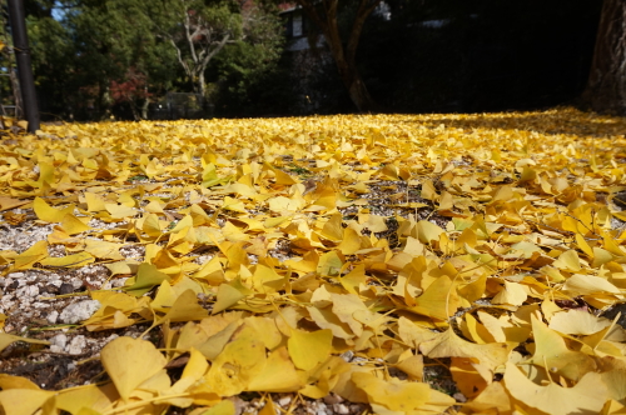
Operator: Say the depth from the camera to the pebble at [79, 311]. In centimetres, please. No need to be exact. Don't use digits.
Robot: Forty centimetres
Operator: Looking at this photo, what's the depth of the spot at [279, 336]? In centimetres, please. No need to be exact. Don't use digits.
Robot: Thirty-five centimetres
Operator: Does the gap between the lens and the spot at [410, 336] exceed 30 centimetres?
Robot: Yes
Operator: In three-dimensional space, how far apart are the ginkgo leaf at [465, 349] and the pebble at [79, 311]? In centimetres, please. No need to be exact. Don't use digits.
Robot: Twenty-eight centimetres
